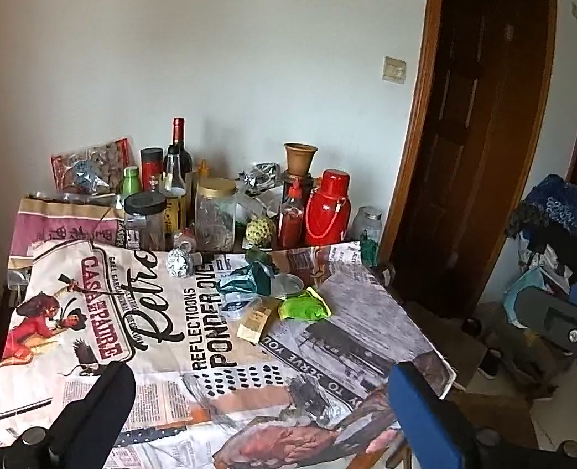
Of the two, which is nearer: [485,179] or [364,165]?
[364,165]

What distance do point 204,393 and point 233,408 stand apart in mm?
48

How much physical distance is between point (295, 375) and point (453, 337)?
0.790m

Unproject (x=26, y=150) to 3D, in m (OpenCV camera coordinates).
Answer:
(-0.773, -0.280, 0.777)

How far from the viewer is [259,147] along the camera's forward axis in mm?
1037

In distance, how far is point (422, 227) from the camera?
2.105 meters

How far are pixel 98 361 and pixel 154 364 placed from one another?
0.302 feet

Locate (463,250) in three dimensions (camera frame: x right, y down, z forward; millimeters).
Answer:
(1053, 67, 1847)

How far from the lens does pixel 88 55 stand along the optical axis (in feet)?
2.404

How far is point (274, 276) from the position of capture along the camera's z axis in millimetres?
634

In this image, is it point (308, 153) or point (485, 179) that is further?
point (485, 179)

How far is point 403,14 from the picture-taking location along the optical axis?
0.931 metres

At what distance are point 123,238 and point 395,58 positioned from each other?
1.001 m

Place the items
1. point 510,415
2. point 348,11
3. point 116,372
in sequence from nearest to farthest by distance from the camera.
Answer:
point 116,372
point 510,415
point 348,11

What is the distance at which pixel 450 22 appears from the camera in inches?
62.38

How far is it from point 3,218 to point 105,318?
69.8 cm

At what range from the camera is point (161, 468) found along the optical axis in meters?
0.393

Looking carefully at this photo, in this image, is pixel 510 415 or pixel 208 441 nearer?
pixel 208 441

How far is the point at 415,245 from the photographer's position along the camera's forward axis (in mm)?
2162

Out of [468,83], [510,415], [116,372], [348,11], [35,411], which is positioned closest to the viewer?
[116,372]

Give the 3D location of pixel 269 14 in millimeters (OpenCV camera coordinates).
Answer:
(-42, -646, 841)

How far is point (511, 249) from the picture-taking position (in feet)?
5.290

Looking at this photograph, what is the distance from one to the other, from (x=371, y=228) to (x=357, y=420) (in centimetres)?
82.2
